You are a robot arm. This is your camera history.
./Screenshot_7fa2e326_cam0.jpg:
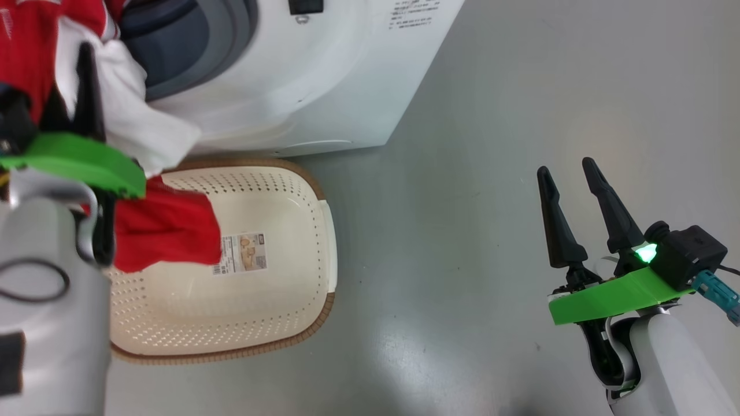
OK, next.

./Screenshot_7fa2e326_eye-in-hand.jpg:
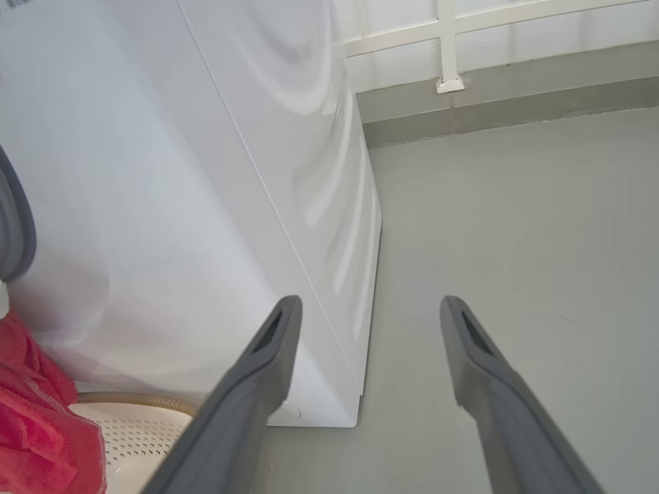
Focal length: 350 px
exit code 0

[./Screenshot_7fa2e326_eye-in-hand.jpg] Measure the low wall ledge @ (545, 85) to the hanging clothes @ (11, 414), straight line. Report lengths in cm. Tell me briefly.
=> roughly 118.5 centimeters
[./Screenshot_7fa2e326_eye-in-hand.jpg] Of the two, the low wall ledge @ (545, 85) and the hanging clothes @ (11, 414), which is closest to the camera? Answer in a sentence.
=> That's the hanging clothes.
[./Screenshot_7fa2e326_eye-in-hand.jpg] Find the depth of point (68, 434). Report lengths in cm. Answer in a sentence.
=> It's about 32.9 centimeters away.
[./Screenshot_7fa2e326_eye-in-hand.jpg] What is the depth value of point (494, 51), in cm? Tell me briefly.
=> About 108.0 centimeters from the camera.
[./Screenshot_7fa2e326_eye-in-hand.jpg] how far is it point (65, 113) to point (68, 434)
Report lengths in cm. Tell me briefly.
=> About 30.7 centimeters, straight-line.
